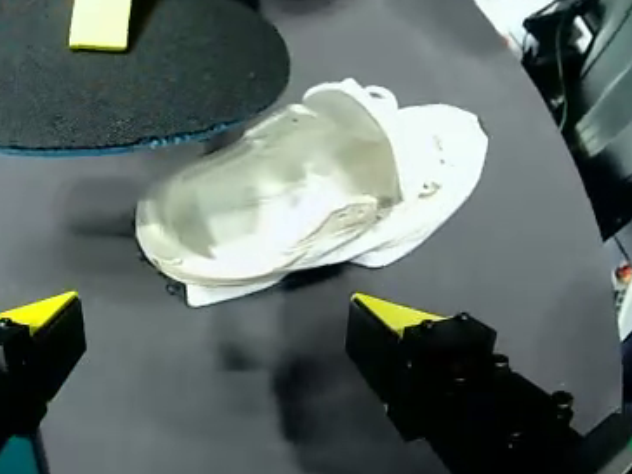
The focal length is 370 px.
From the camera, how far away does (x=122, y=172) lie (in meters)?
0.305

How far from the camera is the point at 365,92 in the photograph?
156mm

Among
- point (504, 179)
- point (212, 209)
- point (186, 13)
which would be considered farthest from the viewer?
point (504, 179)

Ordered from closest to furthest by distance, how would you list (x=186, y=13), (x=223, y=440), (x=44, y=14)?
(x=44, y=14), (x=186, y=13), (x=223, y=440)

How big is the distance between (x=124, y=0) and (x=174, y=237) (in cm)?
12.8

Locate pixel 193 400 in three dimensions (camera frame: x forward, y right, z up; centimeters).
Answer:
(26.8, -9.0, -13.7)

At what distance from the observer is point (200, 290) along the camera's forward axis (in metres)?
0.276

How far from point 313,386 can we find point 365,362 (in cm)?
18.8

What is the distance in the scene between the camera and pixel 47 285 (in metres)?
0.273

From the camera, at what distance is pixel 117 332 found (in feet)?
0.894

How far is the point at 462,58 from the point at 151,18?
36.8 centimetres

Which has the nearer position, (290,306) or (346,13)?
(290,306)

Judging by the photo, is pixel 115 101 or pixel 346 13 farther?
pixel 346 13

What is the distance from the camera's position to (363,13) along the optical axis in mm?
372

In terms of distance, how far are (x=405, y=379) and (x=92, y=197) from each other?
1.051 ft

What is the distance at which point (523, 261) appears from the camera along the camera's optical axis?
318 mm

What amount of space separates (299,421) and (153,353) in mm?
131

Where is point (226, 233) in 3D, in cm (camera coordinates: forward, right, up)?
(22.0, -5.4, 0.2)

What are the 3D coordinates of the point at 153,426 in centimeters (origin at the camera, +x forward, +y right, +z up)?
(25.8, -12.2, -16.6)

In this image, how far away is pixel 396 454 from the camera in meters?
0.272

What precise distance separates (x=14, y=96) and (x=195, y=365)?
24.5cm

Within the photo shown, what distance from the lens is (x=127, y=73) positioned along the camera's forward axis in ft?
0.336

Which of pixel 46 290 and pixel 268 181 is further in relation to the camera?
pixel 46 290
